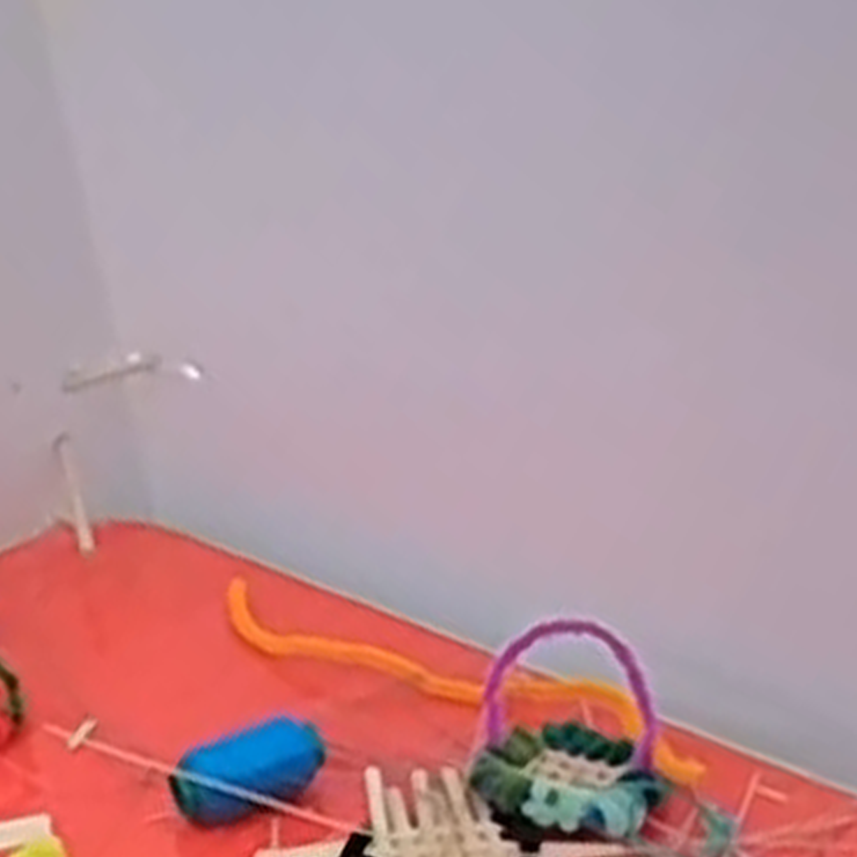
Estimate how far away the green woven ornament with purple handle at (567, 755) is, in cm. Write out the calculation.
Edges: (566, 617), (566, 837)
Real size: about 7.7 cm
Apparent size = 837 - 617 = 220 px
Focal length: about 1690 px
Depth = focal length * real size / apparent size = 1690 * 7.7 / 220 = 59.1 cm
